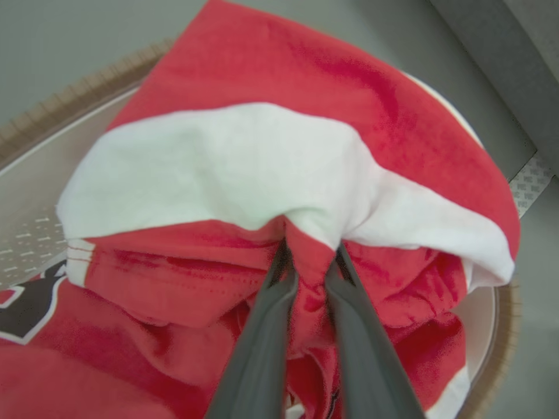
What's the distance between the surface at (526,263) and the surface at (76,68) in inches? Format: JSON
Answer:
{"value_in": 19.4}
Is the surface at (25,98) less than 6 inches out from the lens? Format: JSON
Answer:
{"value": false}
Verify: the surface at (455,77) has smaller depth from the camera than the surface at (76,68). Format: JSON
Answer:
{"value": false}
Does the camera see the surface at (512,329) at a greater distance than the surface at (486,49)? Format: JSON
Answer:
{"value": false}
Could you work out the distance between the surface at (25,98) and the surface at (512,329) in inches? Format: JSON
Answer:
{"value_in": 15.3}
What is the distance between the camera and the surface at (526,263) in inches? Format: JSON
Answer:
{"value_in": 11.6}
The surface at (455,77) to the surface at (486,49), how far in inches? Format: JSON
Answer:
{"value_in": 1.6}
